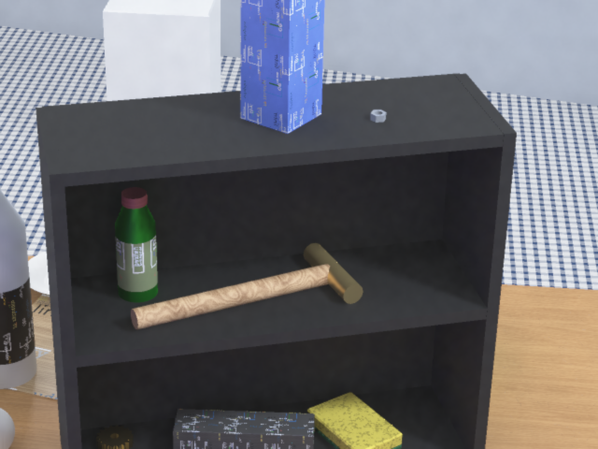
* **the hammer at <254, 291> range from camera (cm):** 176
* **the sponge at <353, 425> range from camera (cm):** 191
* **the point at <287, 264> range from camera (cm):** 186
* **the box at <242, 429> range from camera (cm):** 187
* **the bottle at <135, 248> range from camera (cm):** 174
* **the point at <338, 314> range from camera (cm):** 176
